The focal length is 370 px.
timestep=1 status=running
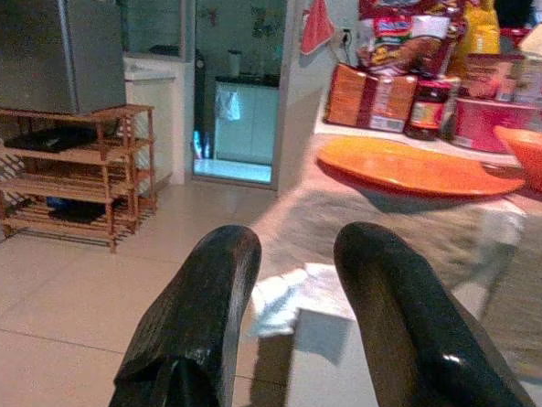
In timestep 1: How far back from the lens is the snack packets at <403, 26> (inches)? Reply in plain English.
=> The range from the camera to the snack packets at <403, 26> is 26.6 in.
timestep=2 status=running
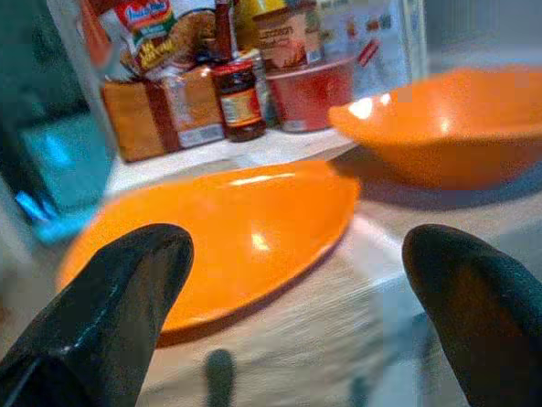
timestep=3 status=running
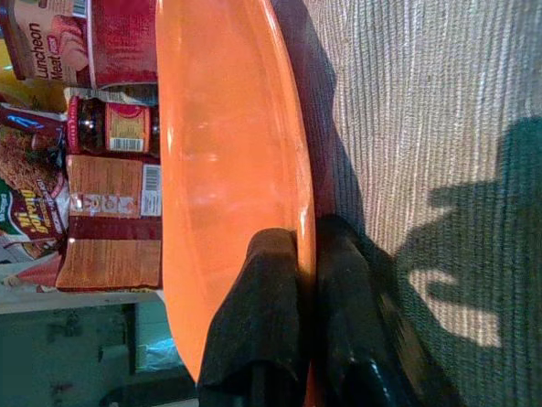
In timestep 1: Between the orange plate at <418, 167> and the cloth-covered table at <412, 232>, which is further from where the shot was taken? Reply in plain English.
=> Of the cloth-covered table at <412, 232> and the orange plate at <418, 167>, the one sitting further away is the orange plate.
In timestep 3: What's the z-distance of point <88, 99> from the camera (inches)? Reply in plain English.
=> Point <88, 99> has a depth from the camera of 15.1 in.
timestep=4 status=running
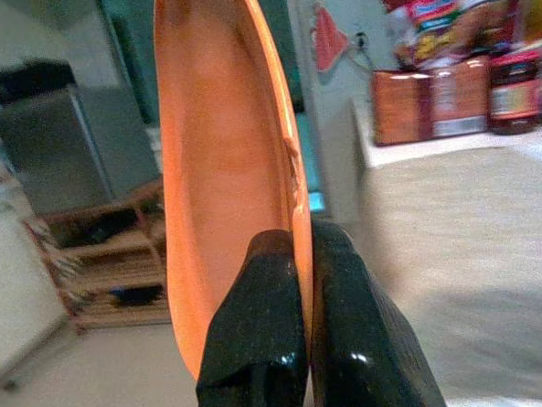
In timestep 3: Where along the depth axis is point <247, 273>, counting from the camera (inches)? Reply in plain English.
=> Point <247, 273> lies at roughly 2.9 in from the camera.
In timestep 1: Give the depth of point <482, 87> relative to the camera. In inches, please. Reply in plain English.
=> Seen from the camera, point <482, 87> lies at a depth of 25.0 in.
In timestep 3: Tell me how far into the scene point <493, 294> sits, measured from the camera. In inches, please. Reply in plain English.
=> In camera coordinates, point <493, 294> has a depth of 2.8 in.
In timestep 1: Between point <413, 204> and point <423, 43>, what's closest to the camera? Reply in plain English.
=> Between point <413, 204> and point <423, 43>, the one that comes first in depth is point <413, 204>.
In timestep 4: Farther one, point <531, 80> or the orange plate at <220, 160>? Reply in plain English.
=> Between point <531, 80> and the orange plate at <220, 160>, the greater distance from the camera belongs to point <531, 80>.
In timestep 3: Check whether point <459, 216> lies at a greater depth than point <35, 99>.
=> Nope
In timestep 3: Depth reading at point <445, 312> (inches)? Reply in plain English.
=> The depth at point <445, 312> is 3.1 in.
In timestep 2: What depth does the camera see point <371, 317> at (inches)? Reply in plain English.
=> Relative to the camera, point <371, 317> sits at a depth of 8.2 in.
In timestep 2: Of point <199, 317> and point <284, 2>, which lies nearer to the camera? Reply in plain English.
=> Comparing point <199, 317> with point <284, 2>, the nearer to the camera is point <199, 317>.
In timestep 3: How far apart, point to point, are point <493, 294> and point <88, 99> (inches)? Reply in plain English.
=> Between point <493, 294> and point <88, 99>, the distance is 16.1 in.
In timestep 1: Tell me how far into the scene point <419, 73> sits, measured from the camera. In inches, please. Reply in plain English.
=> Judging by eye, point <419, 73> is 27.7 in from the camera.
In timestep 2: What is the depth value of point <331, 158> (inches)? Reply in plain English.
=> The depth at point <331, 158> is 14.8 in.
